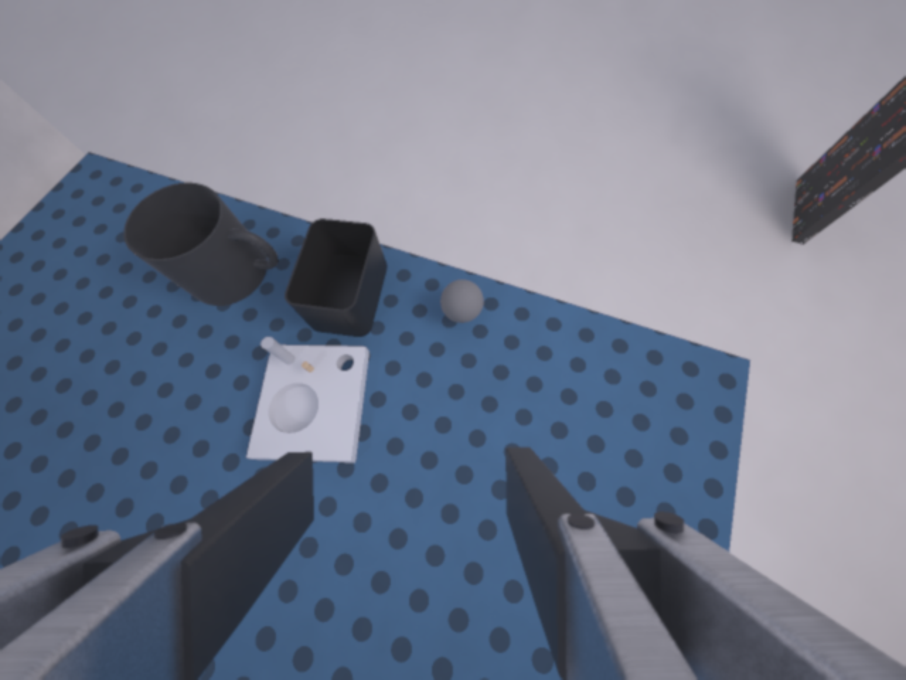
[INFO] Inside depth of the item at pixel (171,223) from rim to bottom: 78 millimeters
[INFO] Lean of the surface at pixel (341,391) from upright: 90°
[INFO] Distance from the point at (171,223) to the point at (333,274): 167 millimeters
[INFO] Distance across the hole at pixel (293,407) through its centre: 47 millimeters
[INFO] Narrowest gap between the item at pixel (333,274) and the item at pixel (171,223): 34 millimeters
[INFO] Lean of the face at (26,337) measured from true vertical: 90°
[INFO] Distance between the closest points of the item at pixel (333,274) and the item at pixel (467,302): 69 millimeters
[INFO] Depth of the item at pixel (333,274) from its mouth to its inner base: 58 millimeters
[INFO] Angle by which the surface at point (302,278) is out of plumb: 0°
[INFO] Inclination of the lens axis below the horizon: 68°
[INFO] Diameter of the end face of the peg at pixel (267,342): 11 millimeters
